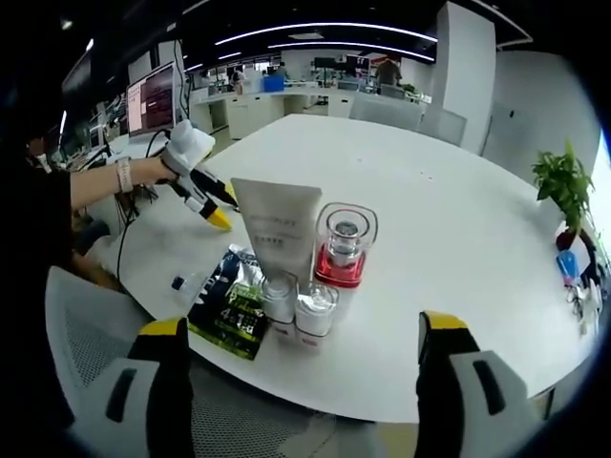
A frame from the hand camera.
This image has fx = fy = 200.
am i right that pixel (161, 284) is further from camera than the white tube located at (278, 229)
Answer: yes
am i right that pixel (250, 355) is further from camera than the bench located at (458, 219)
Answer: no
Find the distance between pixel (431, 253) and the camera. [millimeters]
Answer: approximately 300 millimeters
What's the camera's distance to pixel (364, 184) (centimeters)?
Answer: approximately 45.7 centimeters
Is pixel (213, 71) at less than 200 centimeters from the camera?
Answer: no
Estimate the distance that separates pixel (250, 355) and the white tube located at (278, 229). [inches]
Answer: approximately 6.6 inches
